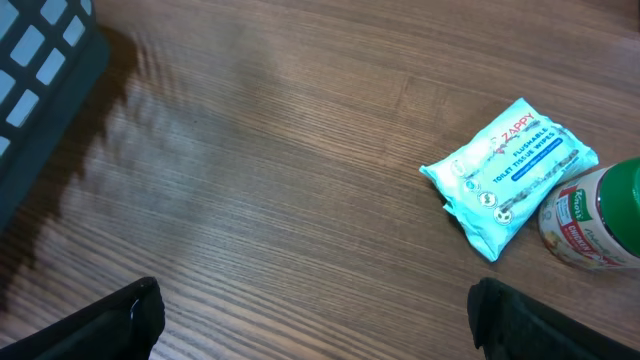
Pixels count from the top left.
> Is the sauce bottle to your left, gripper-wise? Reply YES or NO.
NO
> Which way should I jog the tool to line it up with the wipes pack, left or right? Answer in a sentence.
To line up with the wipes pack, the gripper must shift right.
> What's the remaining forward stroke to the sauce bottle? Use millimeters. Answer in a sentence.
Only counting the approach direction, the sauce bottle is forward of the fingertip plane by 106 mm.
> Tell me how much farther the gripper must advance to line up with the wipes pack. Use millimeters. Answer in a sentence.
For the fingertips to be even with the wipes pack, the arm must advance 148 mm.
